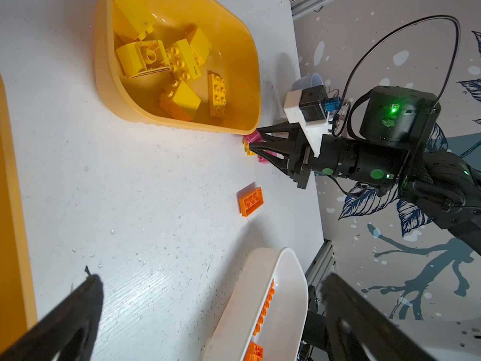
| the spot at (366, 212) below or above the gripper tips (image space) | above |
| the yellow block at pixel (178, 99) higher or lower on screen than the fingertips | higher |
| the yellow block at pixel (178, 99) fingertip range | 8.9 inches |
